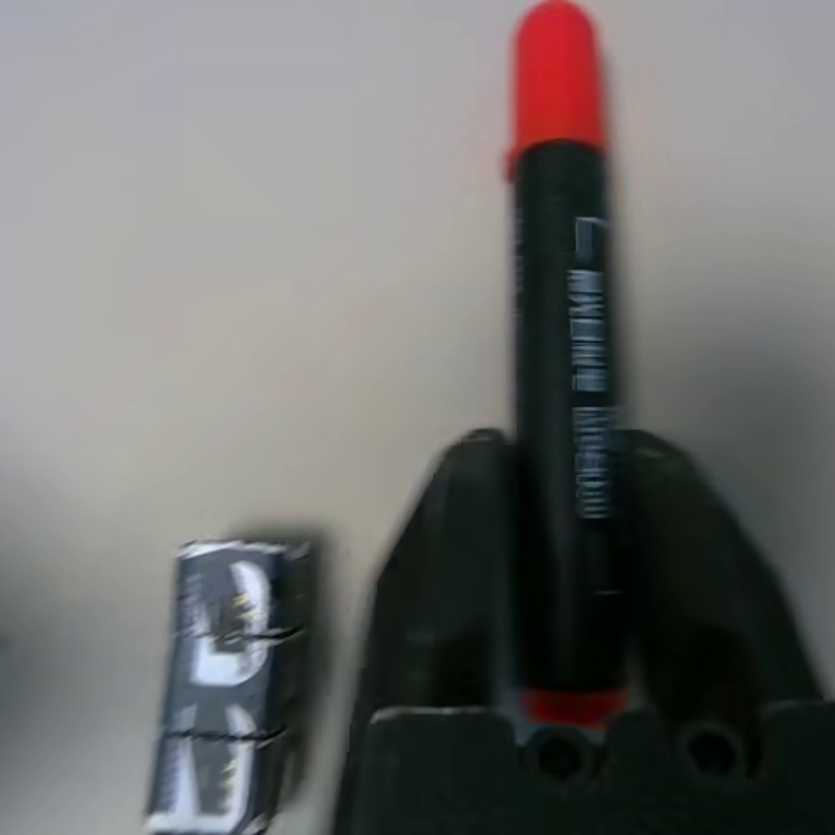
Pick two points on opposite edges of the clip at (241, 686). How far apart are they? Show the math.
Actual size ≈ 2.3 cm
Endpoints: (167, 677), (315, 695)
Size in pixels = √((315 − 167)² + (695 − 677)²) = 149 px
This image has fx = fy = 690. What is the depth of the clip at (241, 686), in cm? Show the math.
Depth = focal length × actual size / size in pixels = 690 × 2.3 / 149 = 10.7 cm
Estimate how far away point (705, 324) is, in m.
0.13
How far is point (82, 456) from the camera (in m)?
0.12
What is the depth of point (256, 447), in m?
0.12
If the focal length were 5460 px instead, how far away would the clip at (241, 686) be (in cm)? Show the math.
Depth = focal length × actual size / size in pixels = 5460 × 2.3 / 149 = 84.3 cm
